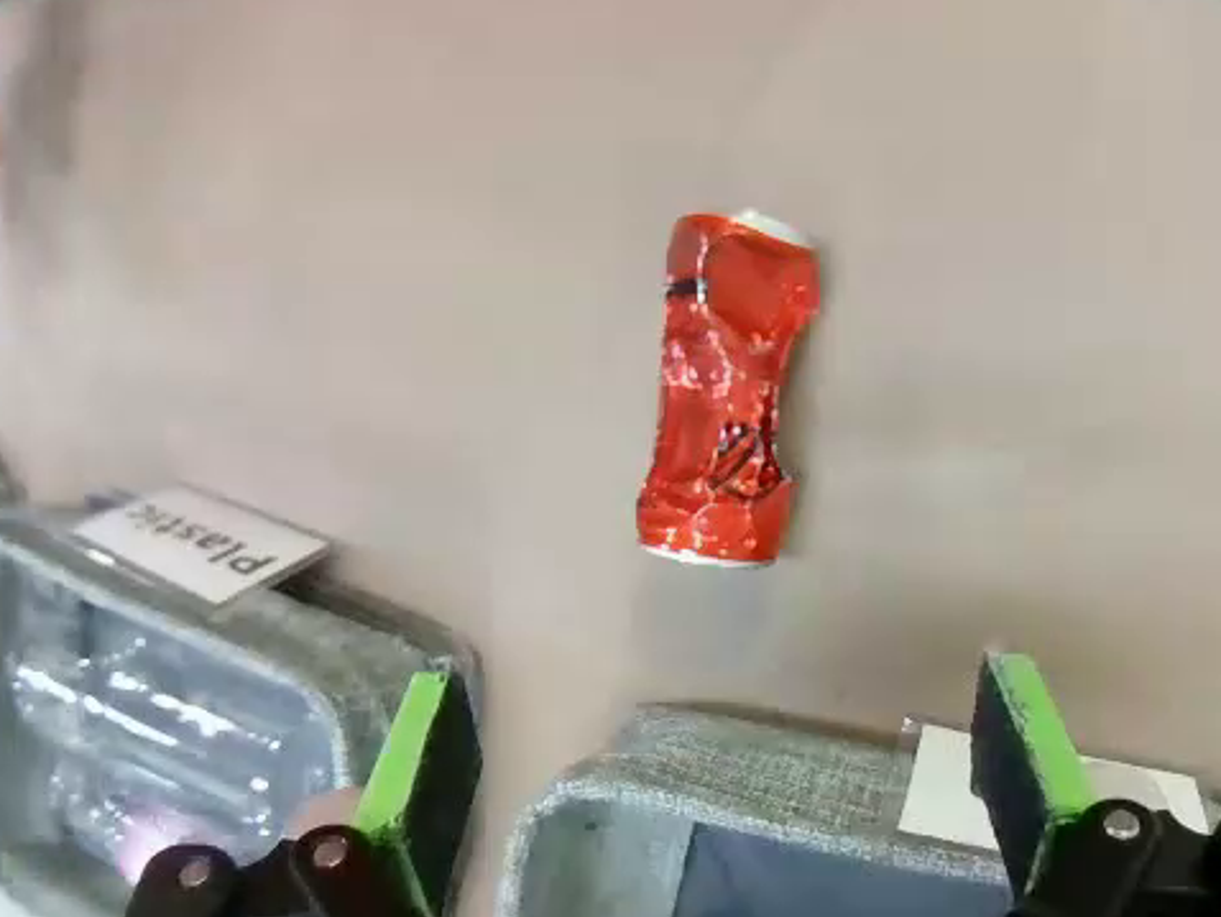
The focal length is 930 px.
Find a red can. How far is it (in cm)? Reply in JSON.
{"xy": [729, 389], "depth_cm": 31.8}
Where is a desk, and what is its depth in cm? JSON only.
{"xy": [1209, 325], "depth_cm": 30.9}
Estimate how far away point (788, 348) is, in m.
0.327
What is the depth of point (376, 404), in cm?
40.6
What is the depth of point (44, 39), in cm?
51.0
